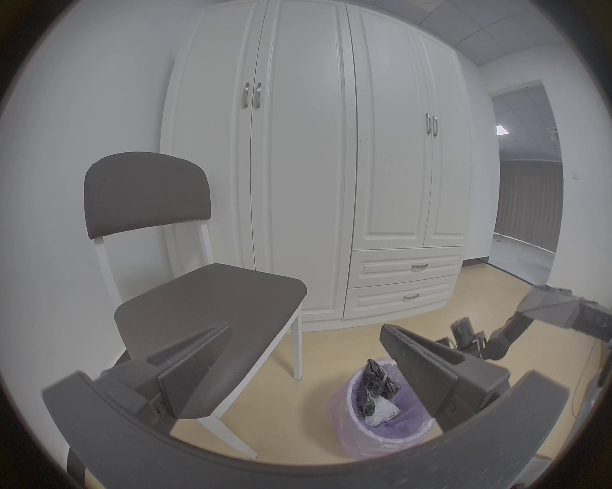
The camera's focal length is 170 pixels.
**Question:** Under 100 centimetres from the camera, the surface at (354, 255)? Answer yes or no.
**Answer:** yes

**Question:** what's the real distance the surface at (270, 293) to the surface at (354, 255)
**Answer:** 43.6 centimetres

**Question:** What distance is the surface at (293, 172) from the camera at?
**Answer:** 57.1 centimetres

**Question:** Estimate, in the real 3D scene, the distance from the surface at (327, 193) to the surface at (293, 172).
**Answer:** 15.1 centimetres

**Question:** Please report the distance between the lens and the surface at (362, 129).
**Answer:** 54.7 centimetres

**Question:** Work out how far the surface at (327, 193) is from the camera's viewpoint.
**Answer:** 60.7 centimetres

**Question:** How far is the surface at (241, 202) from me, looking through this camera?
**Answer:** 58.1 centimetres

